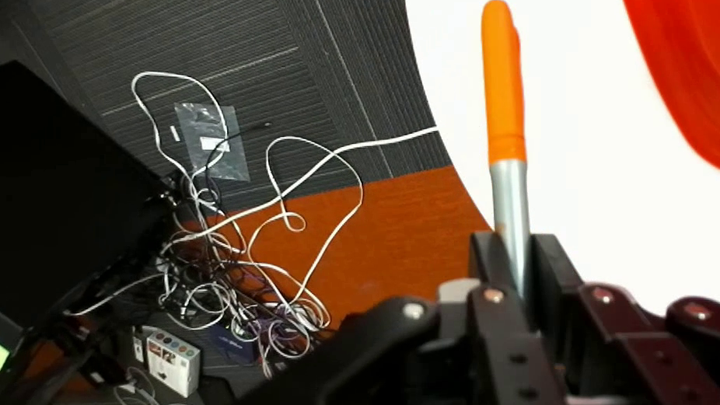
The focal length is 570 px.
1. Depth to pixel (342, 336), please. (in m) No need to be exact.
0.1 meters
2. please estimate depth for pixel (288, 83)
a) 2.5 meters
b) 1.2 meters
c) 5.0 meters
b)
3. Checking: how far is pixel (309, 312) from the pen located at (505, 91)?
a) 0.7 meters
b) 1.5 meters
b)
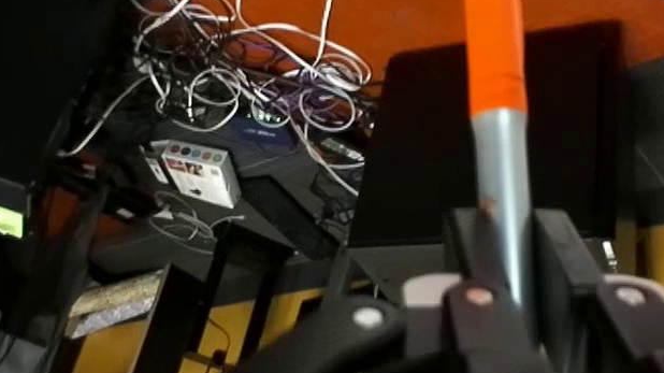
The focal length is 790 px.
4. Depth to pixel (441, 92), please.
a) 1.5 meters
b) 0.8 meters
a)
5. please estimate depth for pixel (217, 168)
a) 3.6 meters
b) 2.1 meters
b)
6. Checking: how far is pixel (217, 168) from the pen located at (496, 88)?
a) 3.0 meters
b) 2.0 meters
b)
